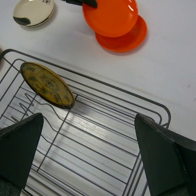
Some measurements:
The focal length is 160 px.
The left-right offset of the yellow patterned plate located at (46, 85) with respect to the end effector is 0.108 m to the left.
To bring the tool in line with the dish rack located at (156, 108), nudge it right.
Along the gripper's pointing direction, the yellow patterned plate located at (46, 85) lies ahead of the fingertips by 0.182 m.
